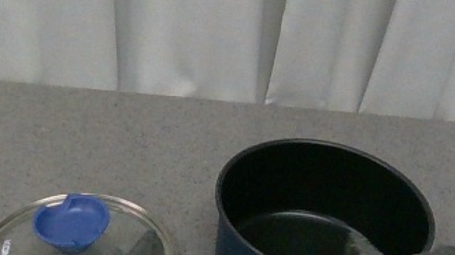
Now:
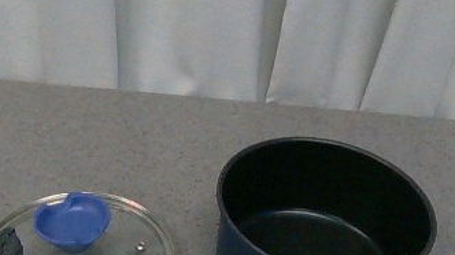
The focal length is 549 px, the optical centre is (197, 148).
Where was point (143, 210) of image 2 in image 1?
[142, 211]
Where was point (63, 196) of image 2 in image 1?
[62, 198]
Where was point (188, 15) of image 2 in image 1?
[187, 17]
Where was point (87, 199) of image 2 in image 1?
[86, 200]
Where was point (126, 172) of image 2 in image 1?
[125, 173]
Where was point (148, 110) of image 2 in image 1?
[148, 111]
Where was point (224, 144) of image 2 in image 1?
[223, 146]
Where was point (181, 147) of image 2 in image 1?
[180, 148]
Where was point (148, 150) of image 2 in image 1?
[147, 151]
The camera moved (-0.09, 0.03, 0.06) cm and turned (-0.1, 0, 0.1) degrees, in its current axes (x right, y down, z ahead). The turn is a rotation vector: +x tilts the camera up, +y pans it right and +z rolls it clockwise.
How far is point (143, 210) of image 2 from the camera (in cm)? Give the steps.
In image 1: (142, 211)
Lens distortion: small
Without the rotation = (142, 211) rotated by (0.1, 0, -0.1) degrees = (142, 210)
Parallax in x = 142 - 143 = -1 px, too small to triangulate
Estimated depth ≈ 52.6 cm
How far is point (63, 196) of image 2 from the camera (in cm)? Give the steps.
In image 1: (62, 198)
Lens distortion: small
Without the rotation = (62, 198) rotated by (0.1, 0, -0.1) degrees = (62, 197)
Parallax in x = 62 - 63 = -1 px, too small to triangulate
Estimated depth ≈ 53.5 cm
